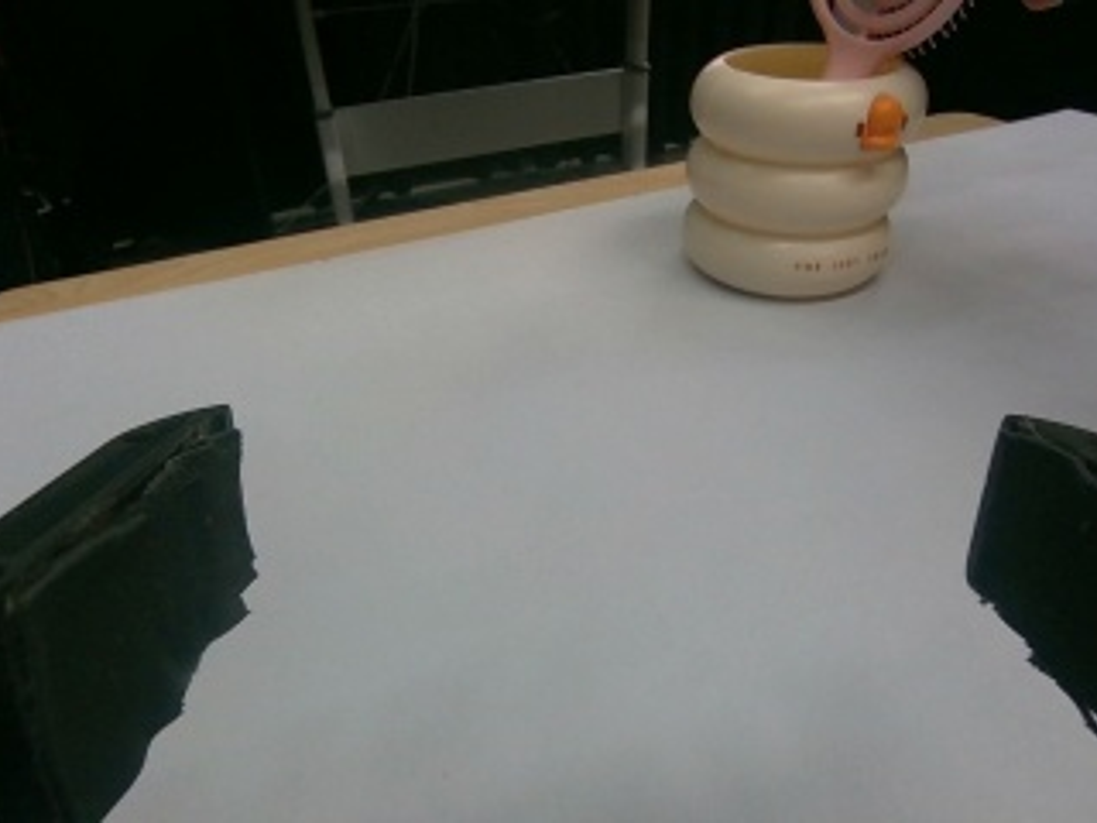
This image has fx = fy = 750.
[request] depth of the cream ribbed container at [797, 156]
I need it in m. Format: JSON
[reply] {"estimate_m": 0.31}
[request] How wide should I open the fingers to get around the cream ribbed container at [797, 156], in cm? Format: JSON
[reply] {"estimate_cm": 9}
